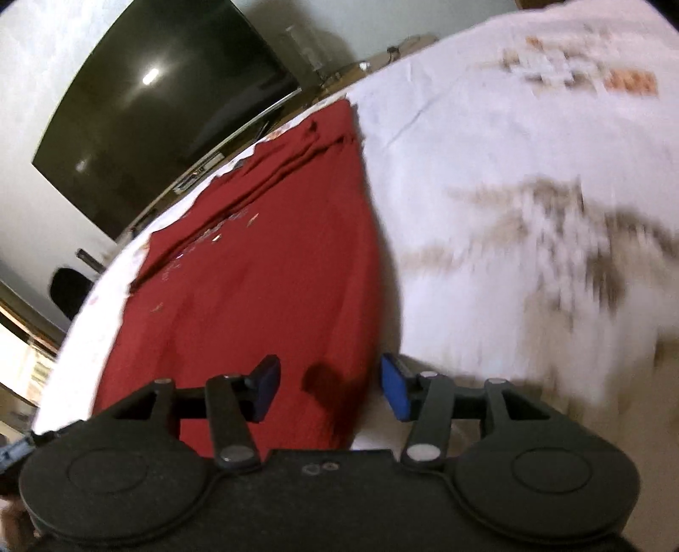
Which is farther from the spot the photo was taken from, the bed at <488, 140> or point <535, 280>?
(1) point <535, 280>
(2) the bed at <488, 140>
(2)
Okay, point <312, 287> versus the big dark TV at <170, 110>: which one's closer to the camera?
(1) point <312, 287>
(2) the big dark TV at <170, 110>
(1)
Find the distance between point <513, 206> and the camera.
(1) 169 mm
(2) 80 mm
(1)
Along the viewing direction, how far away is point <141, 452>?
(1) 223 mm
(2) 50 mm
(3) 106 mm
(2)
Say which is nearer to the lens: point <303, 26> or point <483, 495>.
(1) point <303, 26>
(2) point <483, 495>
(2)
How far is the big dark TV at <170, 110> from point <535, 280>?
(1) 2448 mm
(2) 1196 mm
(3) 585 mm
(2)
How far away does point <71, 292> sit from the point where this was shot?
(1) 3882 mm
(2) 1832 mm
(2)
